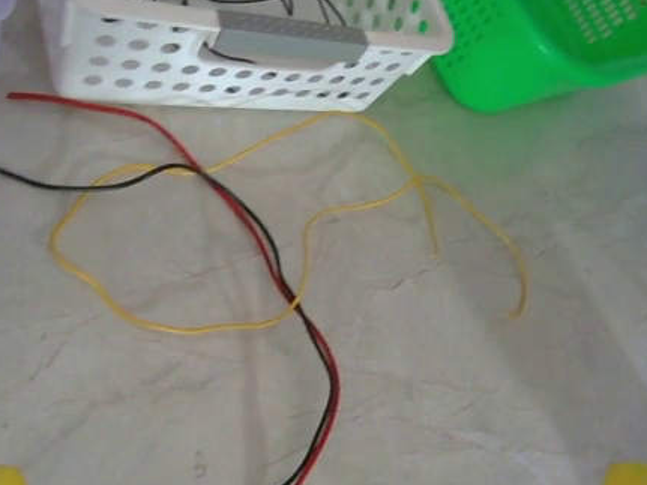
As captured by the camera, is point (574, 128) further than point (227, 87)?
Yes

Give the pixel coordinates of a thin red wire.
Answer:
(110, 108)

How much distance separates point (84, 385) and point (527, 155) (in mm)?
369

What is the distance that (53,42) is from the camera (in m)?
0.267

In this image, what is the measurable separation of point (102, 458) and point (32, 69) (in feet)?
0.630

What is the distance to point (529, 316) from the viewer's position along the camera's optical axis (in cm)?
40.2

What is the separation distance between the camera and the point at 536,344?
394mm

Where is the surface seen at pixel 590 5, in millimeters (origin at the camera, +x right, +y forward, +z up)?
(244, 554, 217)

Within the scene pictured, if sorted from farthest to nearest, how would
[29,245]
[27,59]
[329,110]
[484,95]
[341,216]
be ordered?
[484,95], [329,110], [341,216], [27,59], [29,245]

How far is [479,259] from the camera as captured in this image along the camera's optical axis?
1.310ft

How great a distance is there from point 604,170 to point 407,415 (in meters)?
0.321

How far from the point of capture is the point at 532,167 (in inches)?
18.47

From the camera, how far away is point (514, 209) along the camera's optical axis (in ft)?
1.434

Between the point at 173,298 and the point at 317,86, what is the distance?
0.147 metres

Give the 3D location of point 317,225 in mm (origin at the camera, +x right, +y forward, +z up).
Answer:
(-4, 344, 9)

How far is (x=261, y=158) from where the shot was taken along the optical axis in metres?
0.342

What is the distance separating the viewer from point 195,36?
25.8 cm

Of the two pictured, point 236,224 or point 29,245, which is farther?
point 236,224
